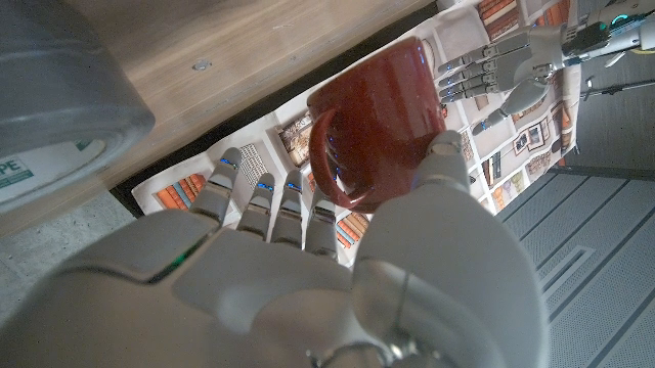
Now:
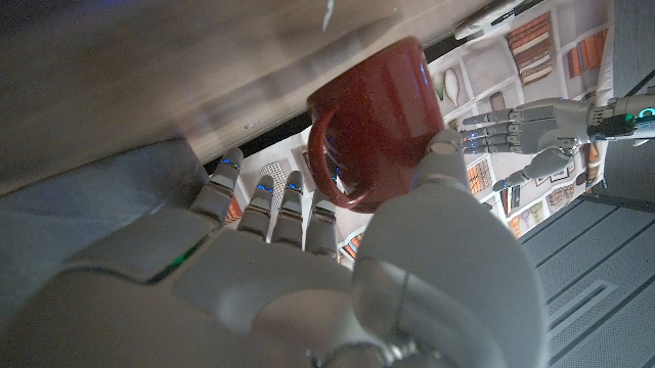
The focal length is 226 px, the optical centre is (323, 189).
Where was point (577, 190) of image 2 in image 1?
[553, 158]
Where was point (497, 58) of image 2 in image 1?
[470, 28]
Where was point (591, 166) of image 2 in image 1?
[564, 132]
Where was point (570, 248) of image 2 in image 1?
[550, 219]
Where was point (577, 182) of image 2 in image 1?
[553, 149]
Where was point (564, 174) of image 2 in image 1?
[540, 142]
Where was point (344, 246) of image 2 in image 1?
hidden
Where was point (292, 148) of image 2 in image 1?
[267, 129]
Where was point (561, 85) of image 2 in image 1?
hidden
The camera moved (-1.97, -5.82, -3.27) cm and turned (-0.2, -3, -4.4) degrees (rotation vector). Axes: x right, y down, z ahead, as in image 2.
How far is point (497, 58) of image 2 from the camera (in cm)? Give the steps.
In image 1: (470, 28)
Lens distortion: small, but non-square pixels can throw off triangulation
Estimated depth ≈ 83.3 cm
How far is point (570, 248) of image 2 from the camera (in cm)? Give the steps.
In image 1: (550, 219)
Lens distortion: small
Without the rotation = (550, 219) rotated by (0.2, 3, 4.4) degrees = (572, 239)
Disparity in y = 239 − 248 = -9 px, too small to triangulate
Estimated depth ≈ 158.1 cm
